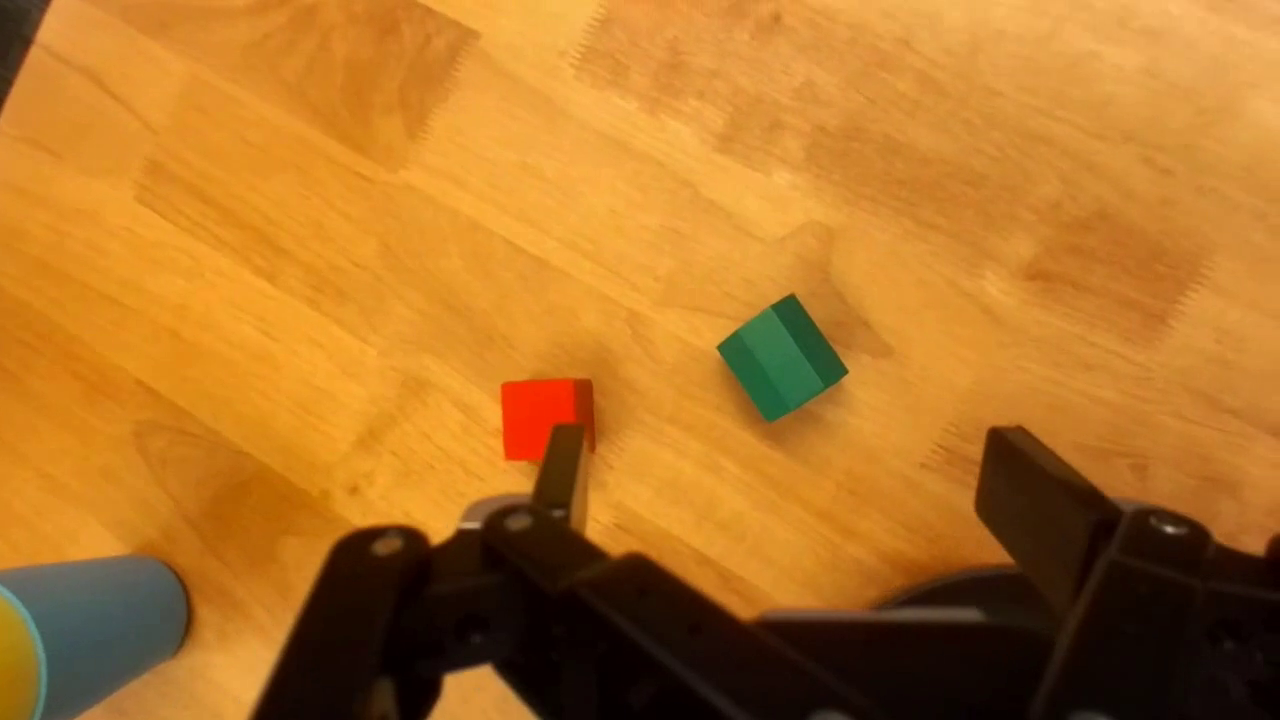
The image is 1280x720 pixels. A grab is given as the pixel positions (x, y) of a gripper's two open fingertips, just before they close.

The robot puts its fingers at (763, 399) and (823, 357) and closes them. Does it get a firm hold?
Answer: No

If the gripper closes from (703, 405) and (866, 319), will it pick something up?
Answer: Yes

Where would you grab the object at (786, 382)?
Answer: [[721, 399], [842, 319]]

